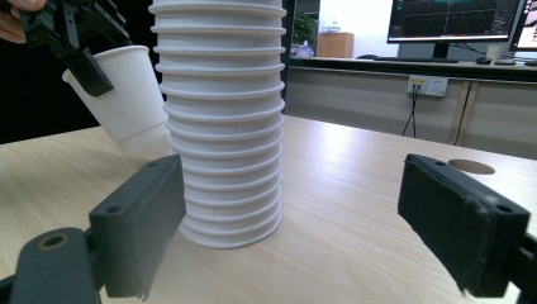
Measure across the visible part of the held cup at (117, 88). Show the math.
Actual size ≈ 8.2 cm
Endpoints: (100, 52), (137, 132)
Size in pixels = √((137 - 100)² + (132 - 52)²) = 88 px
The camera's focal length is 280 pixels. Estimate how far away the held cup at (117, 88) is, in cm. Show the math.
Depth = focal length × actual size / size in pixels = 280 × 8.2 / 88 = 26.1 cm
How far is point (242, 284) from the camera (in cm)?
16.6
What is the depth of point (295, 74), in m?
1.77
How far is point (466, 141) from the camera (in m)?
1.33
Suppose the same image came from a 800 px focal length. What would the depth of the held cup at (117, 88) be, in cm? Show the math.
Depth = focal length × actual size / size in pixels = 800 × 8.2 / 88 = 74.5 cm
